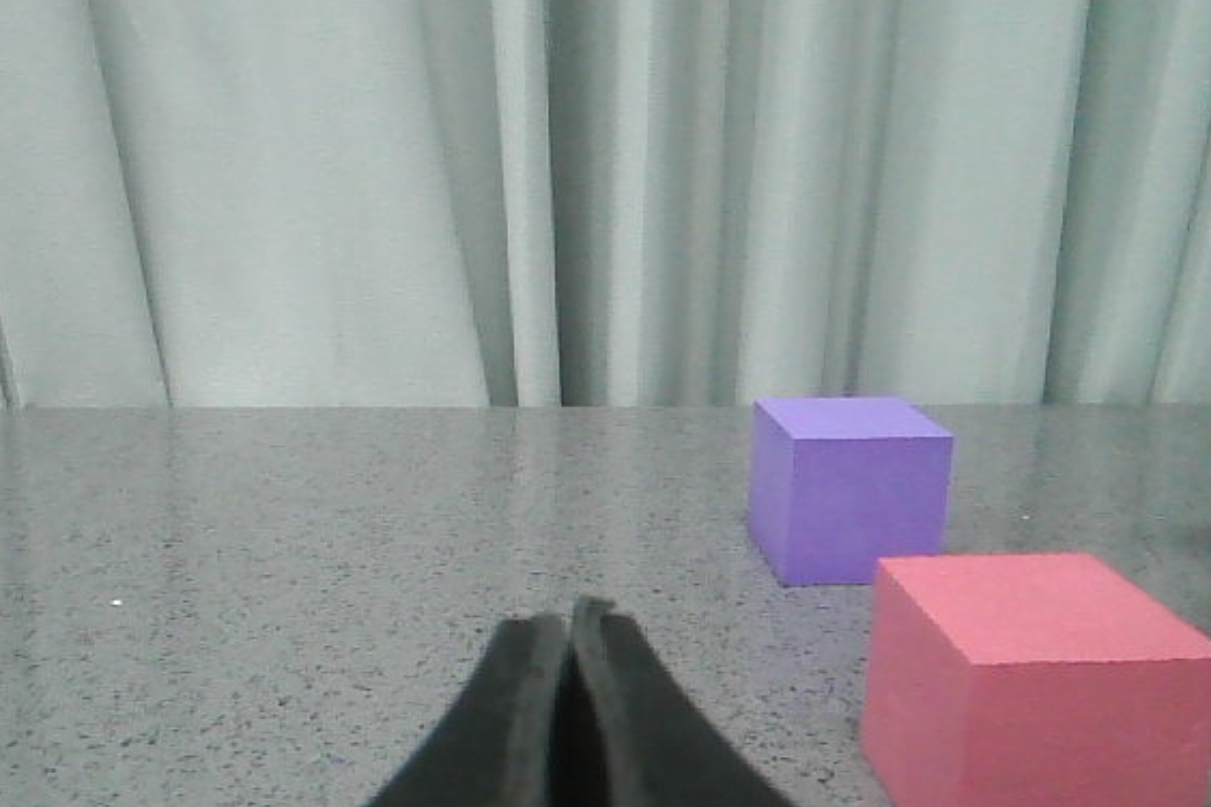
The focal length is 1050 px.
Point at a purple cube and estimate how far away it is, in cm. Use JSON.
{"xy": [850, 472], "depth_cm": 39.4}
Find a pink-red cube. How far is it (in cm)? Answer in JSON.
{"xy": [1042, 715], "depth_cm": 23.5}
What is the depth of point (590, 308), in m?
0.678
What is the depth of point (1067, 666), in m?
0.232
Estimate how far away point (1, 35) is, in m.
0.582
